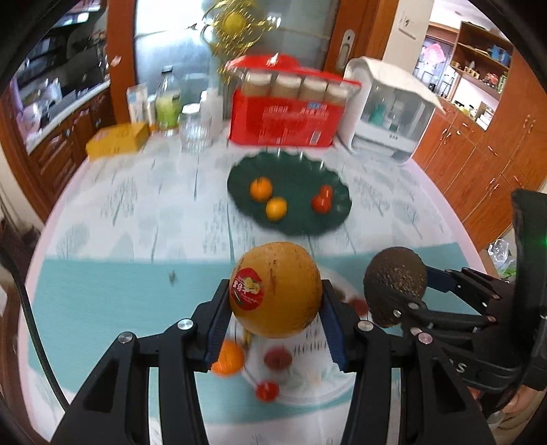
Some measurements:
nearest to cam (the red sticker located at (x=248, y=289)|the dark green plate located at (x=290, y=195)): red sticker
the cherry tomato located at (x=267, y=390)–the lychee located at (x=277, y=357) distance (mm): 42
lens-to-cherry tomato located at (x=267, y=390) distance (mm): 185
distance between the yellow box located at (x=116, y=140) and the dark green plate located at (x=290, y=195) (mm): 475
the lychee located at (x=277, y=357) observed depth (mm): 207
depth at the yellow box located at (x=116, y=140) (mm): 399
estimated depth of the white appliance located at (x=389, y=106) (mm): 441
pixel (x=372, y=336) to the white appliance located at (x=389, y=106) straight line (mm): 612
